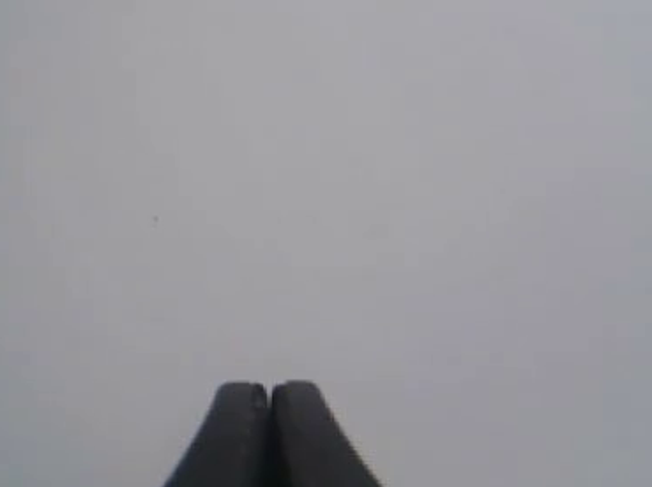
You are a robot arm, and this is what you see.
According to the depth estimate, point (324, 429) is 10.4 centimeters from the camera.
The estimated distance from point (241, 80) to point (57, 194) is 16.5 centimeters.
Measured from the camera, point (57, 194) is 64.8 centimeters away.
